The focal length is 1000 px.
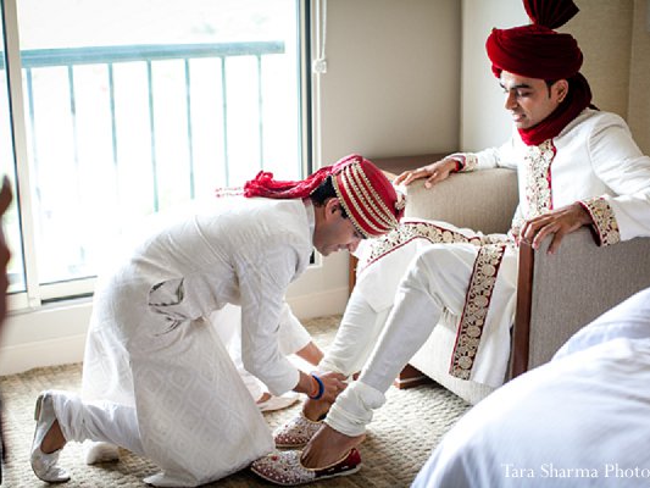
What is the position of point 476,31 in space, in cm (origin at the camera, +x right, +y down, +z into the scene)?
(58, -81, 380)

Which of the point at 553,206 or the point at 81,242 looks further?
the point at 81,242

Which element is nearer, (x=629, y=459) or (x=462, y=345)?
(x=629, y=459)

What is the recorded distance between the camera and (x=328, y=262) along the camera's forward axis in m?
3.87

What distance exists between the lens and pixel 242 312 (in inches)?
93.5

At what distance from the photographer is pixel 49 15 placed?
3.30 metres

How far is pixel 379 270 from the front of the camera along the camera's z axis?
9.35 feet

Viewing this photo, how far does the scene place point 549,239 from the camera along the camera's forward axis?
2.47 meters

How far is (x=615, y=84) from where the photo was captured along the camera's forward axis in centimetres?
366

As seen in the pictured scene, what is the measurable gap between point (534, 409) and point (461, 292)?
0.94 m

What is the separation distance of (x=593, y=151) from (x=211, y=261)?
1.12 m

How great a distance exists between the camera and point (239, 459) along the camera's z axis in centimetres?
252

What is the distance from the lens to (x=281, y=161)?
3.84m

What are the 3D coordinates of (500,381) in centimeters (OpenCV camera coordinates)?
(47, 37, 265)

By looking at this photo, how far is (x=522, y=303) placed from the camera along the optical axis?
254 cm

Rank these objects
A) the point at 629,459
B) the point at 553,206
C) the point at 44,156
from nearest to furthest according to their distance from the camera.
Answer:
the point at 629,459 → the point at 553,206 → the point at 44,156

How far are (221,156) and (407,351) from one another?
158 cm

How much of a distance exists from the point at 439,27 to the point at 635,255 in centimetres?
154

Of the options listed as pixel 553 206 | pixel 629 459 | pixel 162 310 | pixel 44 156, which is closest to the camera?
pixel 629 459

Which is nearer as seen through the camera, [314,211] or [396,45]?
[314,211]

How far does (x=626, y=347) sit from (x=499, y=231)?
137 centimetres

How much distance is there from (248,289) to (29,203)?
4.00 feet

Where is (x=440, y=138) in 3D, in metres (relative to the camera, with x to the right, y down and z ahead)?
(0.46, -0.42, 3.97)
